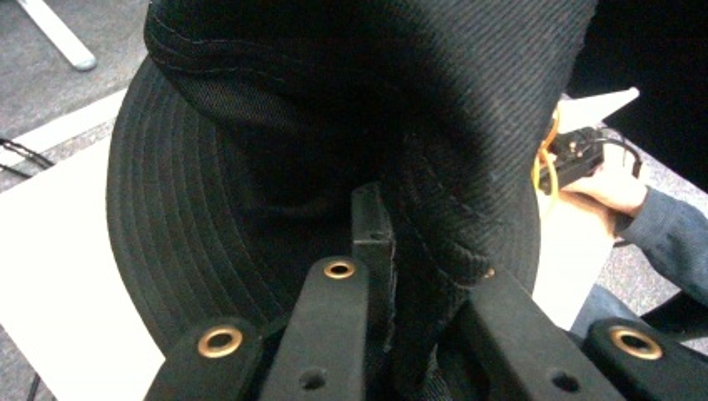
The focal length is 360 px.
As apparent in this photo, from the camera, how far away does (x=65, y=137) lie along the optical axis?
115.5 cm

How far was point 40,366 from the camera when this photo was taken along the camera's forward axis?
0.354 m

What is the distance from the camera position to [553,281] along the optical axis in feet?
1.608

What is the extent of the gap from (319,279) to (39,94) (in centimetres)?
159.2

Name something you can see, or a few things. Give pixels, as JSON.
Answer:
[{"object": "brim", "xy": [191, 197]}]

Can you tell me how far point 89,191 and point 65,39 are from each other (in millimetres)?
1258

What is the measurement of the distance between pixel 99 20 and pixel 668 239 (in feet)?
6.102

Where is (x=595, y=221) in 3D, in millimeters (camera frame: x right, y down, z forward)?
(369, 31, 551)

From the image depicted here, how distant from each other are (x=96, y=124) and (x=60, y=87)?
0.677ft

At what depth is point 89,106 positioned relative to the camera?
1.220 metres

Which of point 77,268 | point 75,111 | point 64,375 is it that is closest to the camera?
point 64,375

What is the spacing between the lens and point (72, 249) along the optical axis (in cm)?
40.8

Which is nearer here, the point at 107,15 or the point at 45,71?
the point at 45,71

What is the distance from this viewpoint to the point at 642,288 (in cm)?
131.2

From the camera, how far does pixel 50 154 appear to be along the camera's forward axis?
1.117m

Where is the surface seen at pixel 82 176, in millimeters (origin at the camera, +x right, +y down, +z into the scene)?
(-340, -31, 451)

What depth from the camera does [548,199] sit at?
1.791 feet

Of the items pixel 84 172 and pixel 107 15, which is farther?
pixel 107 15
